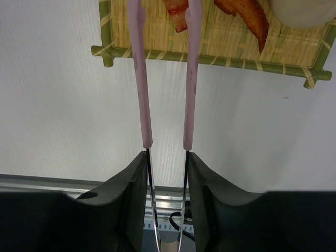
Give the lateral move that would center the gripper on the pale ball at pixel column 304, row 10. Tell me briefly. About 4.0 inches to the right.
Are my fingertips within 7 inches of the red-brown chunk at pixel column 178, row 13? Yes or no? yes
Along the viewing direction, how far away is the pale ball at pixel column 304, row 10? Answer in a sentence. It's 5.9 inches away.
